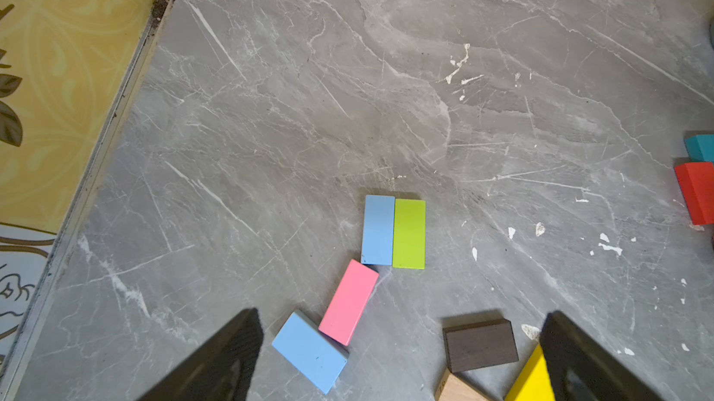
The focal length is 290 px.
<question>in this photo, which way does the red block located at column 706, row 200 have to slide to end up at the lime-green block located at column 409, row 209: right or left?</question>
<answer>left</answer>
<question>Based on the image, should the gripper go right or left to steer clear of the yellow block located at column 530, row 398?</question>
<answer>left</answer>
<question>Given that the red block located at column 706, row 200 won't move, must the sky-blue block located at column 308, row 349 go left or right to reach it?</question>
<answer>right</answer>
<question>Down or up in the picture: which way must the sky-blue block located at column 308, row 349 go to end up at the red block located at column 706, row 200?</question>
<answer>up</answer>
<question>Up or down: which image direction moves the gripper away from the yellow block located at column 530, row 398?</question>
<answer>up</answer>
